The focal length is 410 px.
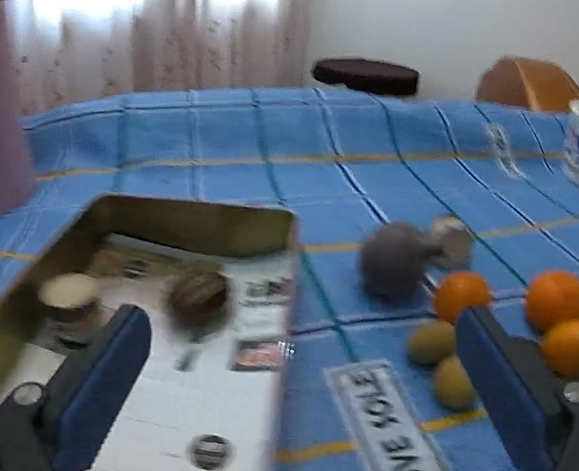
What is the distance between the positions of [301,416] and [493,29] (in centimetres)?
262.4

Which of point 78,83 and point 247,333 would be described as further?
point 78,83

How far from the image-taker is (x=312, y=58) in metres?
2.509

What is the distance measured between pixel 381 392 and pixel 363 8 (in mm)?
2607

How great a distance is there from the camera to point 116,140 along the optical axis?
0.414m

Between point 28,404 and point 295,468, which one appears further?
point 295,468

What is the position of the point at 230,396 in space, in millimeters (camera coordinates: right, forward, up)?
(-30, 191, -81)

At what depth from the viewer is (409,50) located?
7.566 ft

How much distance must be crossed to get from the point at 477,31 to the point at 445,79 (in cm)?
39.2

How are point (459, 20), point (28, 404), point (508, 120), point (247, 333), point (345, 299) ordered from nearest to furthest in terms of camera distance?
point (28, 404) → point (247, 333) → point (345, 299) → point (508, 120) → point (459, 20)

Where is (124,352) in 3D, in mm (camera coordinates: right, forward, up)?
(-42, 94, -30)

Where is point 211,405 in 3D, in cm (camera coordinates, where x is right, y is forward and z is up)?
(-3.9, 18.5, -8.4)

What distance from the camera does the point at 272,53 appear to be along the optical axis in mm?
2075

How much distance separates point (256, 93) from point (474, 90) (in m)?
2.303

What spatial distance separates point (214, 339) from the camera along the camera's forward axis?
8.76 inches

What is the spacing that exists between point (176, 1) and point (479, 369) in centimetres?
150.7

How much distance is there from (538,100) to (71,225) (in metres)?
1.477

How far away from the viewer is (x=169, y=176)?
1.288 ft

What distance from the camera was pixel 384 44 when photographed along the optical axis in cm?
234.2

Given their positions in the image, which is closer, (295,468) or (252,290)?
(295,468)

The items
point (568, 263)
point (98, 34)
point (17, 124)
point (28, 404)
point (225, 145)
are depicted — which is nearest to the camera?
point (28, 404)

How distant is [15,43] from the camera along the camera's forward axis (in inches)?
30.20

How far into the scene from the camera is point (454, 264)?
11.24 inches
